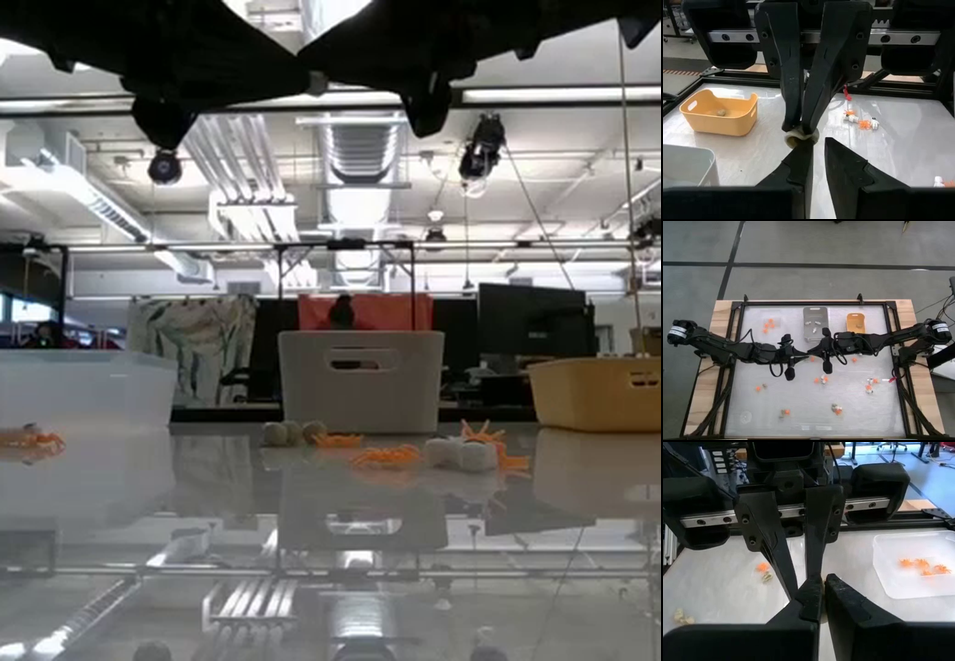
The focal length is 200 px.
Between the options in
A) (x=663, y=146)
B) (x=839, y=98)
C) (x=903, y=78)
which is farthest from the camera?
(x=903, y=78)

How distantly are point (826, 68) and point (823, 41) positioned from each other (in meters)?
0.019

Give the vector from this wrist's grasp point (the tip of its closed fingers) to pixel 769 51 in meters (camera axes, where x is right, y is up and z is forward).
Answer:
(-0.034, 0.061, 0.030)

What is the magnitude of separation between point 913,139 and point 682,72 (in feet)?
9.865

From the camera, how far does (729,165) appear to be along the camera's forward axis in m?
0.355

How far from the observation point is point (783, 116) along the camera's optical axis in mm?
483

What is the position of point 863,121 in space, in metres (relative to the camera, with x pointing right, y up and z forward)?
(0.127, -0.030, 0.472)

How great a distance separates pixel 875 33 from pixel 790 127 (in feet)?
0.295

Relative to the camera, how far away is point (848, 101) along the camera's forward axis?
554mm

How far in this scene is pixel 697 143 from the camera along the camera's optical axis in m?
0.400

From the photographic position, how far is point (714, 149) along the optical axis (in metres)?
0.387

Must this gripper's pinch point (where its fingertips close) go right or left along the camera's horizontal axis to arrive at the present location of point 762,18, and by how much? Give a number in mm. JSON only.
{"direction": "left", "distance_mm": 35}

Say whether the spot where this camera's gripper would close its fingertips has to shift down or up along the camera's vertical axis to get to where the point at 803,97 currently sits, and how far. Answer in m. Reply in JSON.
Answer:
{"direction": "up", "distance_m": 0.027}

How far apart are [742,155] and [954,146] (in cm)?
43.5

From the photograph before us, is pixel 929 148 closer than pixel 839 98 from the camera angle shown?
Yes

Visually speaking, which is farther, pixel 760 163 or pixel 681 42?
pixel 681 42

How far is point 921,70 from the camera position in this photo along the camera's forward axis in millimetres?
152

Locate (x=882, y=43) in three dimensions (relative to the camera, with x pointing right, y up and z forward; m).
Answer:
(0.052, 0.046, 0.141)

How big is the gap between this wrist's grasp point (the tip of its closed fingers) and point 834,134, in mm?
333

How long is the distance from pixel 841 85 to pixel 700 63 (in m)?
3.260

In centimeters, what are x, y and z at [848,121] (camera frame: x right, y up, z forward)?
(9.3, -3.0, 47.5)

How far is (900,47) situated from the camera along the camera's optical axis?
0.152 metres

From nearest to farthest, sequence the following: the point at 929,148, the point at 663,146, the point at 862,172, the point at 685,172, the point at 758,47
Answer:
the point at 862,172
the point at 758,47
the point at 663,146
the point at 685,172
the point at 929,148

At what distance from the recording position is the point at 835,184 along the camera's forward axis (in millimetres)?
80

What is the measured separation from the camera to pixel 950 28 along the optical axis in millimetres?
128

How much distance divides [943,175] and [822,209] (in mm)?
230
